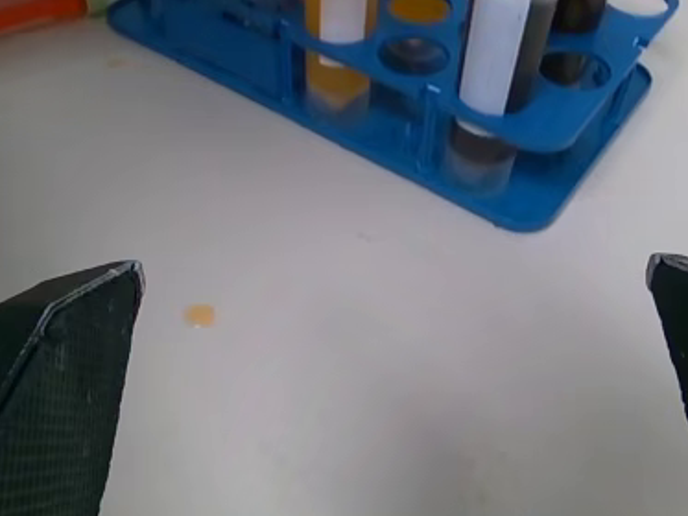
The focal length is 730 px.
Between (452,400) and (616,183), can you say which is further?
(616,183)

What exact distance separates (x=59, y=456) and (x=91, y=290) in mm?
20

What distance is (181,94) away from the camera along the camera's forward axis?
1.081 feet

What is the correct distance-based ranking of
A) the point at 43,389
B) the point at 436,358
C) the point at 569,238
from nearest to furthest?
1. the point at 43,389
2. the point at 436,358
3. the point at 569,238

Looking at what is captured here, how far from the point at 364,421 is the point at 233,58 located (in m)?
0.176

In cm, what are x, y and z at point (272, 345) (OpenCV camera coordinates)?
(-2.4, 2.9, 24.1)

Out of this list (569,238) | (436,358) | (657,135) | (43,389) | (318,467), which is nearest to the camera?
(43,389)

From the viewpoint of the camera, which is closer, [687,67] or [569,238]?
[569,238]

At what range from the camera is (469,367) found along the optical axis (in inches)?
9.37

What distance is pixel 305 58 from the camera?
0.301m

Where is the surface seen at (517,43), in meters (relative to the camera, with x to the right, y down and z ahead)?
(0.055, -0.068, 0.231)

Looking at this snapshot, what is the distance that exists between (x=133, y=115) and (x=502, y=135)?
0.164m

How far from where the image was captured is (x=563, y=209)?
28.6 cm

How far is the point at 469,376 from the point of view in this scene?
236 mm

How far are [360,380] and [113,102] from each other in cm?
17.8

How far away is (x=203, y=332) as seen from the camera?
24.3 cm

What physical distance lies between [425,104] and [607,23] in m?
0.091

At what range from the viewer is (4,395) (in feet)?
0.206

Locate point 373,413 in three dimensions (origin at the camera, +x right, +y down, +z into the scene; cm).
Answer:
(0.9, 4.8, 22.5)

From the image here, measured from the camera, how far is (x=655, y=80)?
13.62 inches

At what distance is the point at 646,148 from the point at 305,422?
19.5 centimetres

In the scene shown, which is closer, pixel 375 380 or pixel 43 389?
pixel 43 389

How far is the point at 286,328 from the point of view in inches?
9.68
